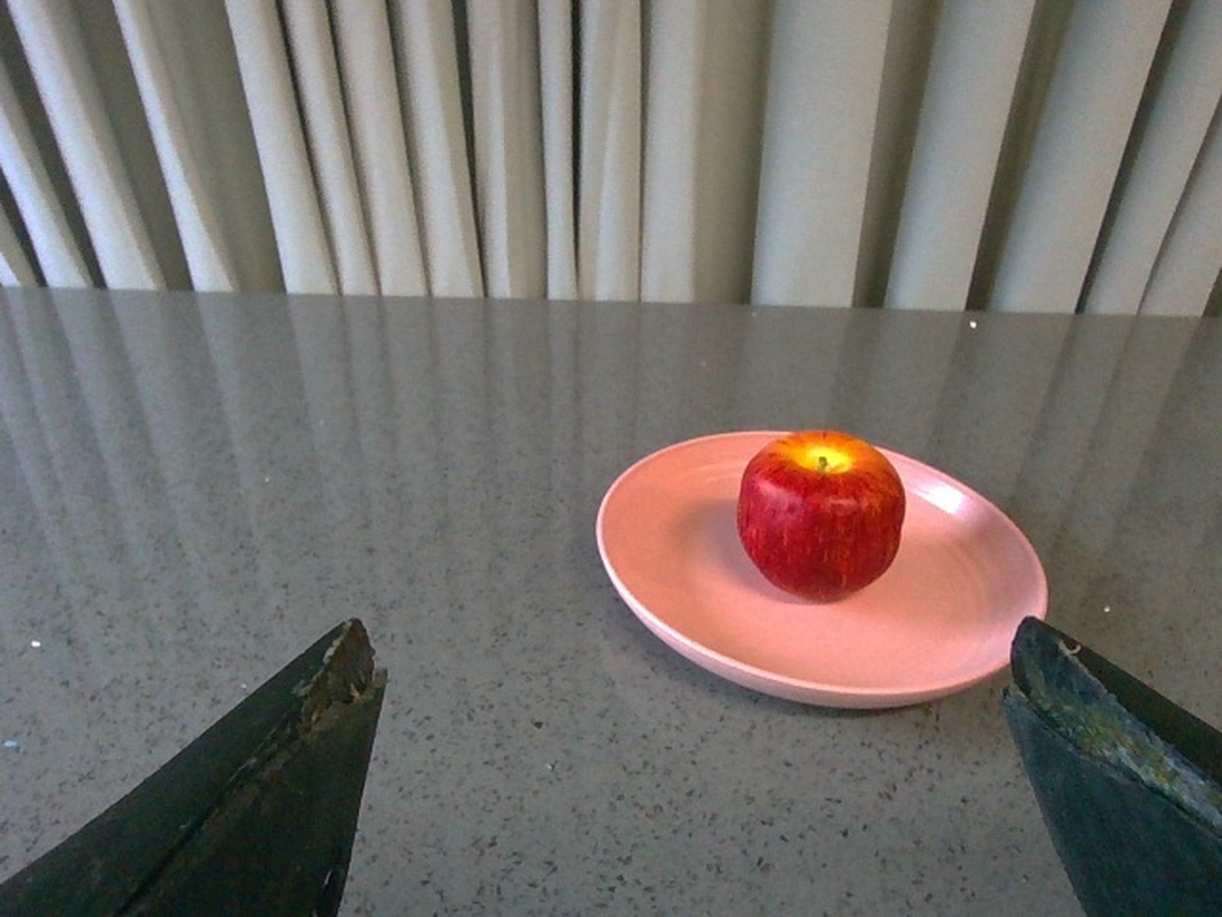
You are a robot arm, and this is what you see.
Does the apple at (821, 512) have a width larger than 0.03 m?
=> Yes.
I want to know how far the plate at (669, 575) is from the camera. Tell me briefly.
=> The camera depth at the plate at (669, 575) is 0.349 m.
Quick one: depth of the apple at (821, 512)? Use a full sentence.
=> The apple at (821, 512) lies at roughly 0.302 m from the camera.
